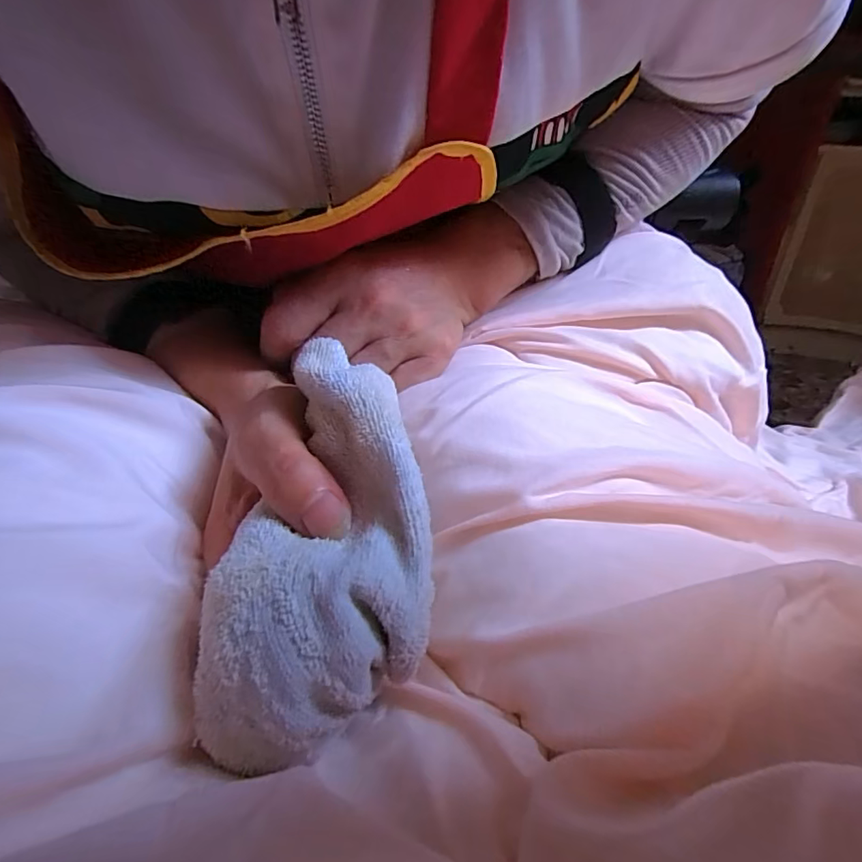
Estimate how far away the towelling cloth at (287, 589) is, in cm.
15.2
